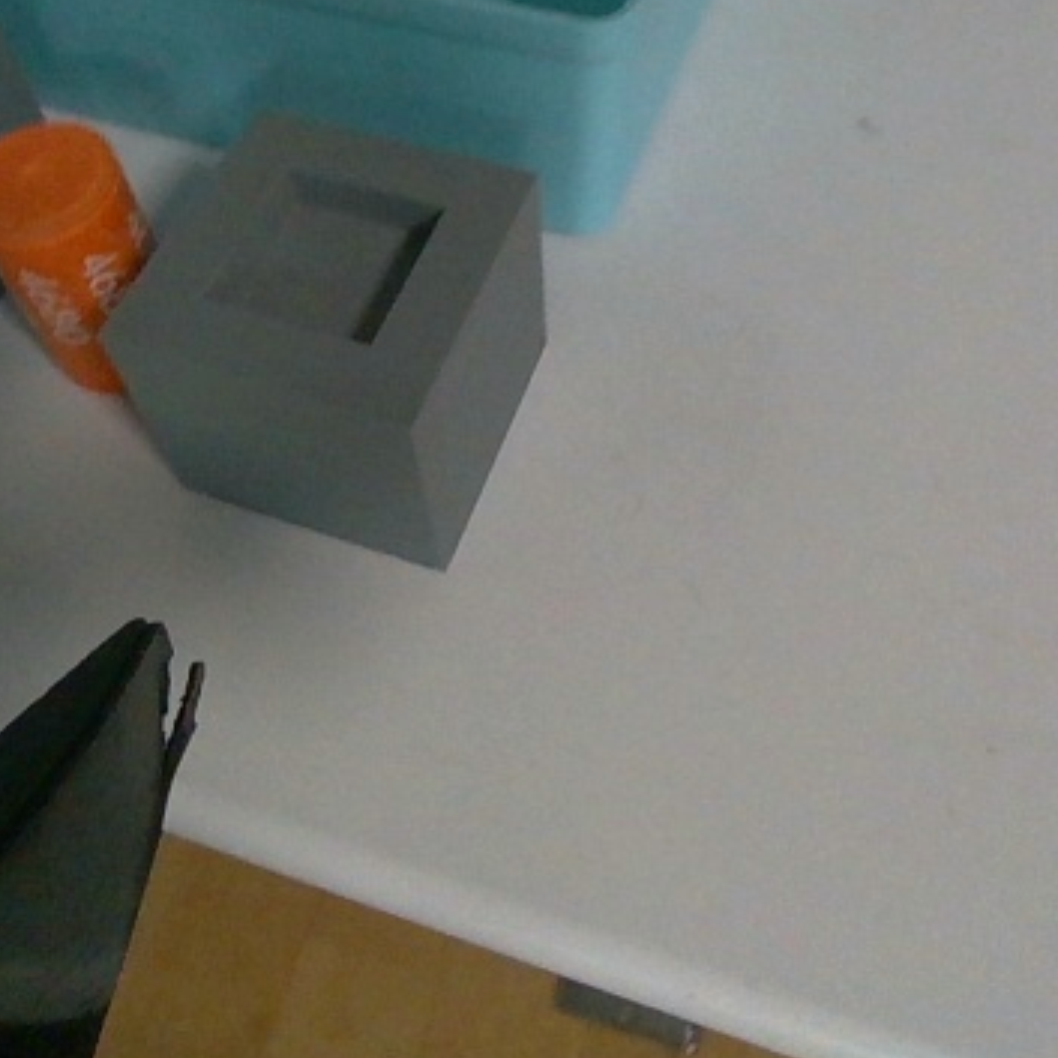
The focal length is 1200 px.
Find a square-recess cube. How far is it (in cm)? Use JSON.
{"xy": [334, 394], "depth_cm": 29.2}
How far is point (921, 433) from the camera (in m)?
0.38
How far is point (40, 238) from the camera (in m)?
0.33
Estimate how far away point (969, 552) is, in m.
0.35
